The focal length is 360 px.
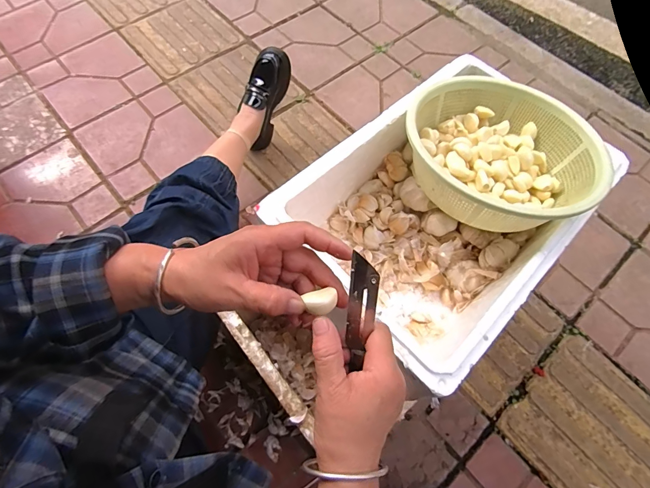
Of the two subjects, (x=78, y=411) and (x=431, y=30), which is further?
(x=431, y=30)

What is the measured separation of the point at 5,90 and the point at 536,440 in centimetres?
165.3

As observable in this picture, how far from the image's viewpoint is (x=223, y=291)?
0.26 metres

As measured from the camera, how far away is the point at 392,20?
1.23m

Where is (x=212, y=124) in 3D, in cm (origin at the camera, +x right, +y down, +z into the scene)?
(-32.2, -34.0, 103.3)

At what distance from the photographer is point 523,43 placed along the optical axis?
1225mm

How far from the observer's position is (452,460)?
0.70 metres

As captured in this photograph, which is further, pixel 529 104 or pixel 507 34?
pixel 507 34

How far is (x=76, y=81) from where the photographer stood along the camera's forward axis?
1.11 meters

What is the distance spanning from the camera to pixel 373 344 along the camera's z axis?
28.3 cm

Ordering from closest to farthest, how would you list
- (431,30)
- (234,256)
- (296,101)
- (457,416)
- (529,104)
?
(234,256)
(529,104)
(457,416)
(296,101)
(431,30)

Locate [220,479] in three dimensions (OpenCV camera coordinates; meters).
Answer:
(-0.089, 0.200, 0.308)

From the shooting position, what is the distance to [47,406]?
264 mm

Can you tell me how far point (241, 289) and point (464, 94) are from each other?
46.5cm

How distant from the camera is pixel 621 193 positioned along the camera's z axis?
975 mm

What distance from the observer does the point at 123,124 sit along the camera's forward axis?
1025mm

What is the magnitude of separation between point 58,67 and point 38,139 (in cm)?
29.1

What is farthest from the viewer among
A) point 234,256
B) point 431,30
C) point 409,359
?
point 431,30

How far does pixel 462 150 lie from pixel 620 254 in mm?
691

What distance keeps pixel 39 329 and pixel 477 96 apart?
0.59 meters

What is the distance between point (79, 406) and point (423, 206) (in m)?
0.46

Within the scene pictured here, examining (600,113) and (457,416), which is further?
(600,113)

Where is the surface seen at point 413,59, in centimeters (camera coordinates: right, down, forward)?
(28.5, -59.1, 115.8)
